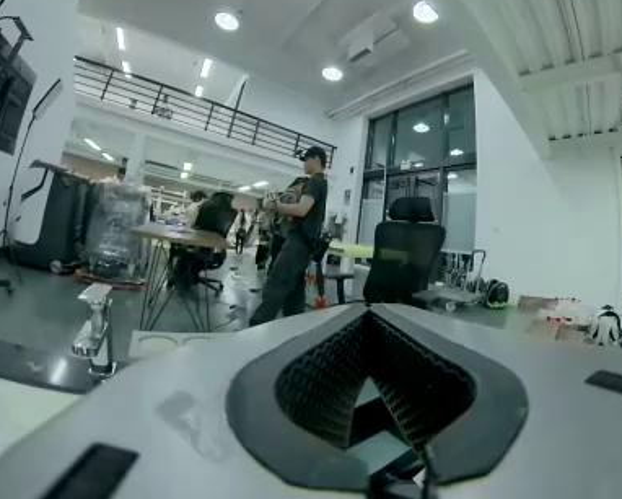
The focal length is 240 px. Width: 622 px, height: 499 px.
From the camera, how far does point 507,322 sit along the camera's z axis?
2422mm

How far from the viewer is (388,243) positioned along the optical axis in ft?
5.340

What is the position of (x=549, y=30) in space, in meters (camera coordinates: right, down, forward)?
(1.742, -1.553, 0.795)

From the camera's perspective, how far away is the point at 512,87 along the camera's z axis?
1375mm

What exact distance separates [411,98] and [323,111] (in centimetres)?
287.9

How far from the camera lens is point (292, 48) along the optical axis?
5013 millimetres

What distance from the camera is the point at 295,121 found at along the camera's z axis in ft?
20.915

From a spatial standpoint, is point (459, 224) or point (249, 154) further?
point (249, 154)

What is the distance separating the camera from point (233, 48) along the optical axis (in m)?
4.980

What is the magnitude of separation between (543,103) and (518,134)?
4.540ft

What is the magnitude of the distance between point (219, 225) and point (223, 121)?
403.3cm

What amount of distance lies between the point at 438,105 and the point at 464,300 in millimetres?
4377

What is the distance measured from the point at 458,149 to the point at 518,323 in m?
3.614

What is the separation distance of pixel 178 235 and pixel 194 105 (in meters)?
5.200

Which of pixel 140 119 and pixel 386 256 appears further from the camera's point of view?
pixel 140 119

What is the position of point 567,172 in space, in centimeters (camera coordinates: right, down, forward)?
(371.0, -91.2, 227.4)

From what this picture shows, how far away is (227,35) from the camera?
186.95 inches

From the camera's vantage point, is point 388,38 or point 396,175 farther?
point 396,175

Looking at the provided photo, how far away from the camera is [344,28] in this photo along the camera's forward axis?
405.9cm

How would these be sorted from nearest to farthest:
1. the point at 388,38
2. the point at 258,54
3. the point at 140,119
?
the point at 388,38
the point at 140,119
the point at 258,54

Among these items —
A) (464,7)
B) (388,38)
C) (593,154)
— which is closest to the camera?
(464,7)

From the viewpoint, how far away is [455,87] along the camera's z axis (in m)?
3.965

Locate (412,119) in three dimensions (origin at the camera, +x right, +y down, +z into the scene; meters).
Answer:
(2.438, -3.121, 5.064)
